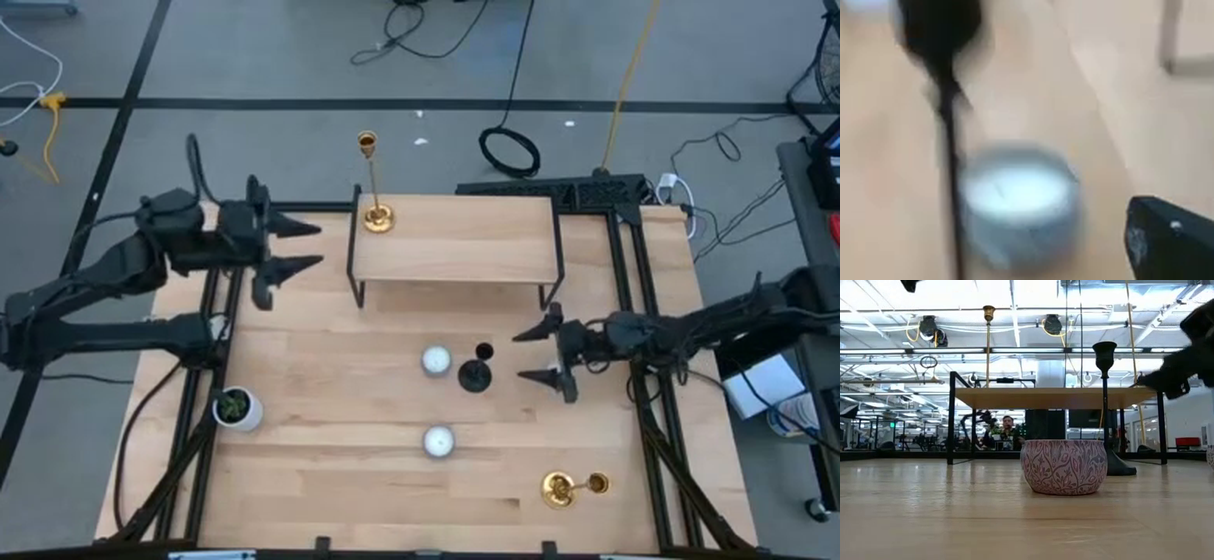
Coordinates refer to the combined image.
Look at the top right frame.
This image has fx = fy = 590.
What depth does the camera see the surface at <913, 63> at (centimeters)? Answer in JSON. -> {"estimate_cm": 47.6}
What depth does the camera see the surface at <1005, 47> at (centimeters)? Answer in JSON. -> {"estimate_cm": 50.0}
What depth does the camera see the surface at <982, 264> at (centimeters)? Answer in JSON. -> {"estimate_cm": 28.6}
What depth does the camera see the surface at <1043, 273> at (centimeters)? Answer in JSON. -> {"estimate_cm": 28.2}
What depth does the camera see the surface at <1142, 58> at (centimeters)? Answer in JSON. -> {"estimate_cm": 47.8}
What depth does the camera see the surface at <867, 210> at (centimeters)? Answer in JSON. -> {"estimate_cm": 31.7}
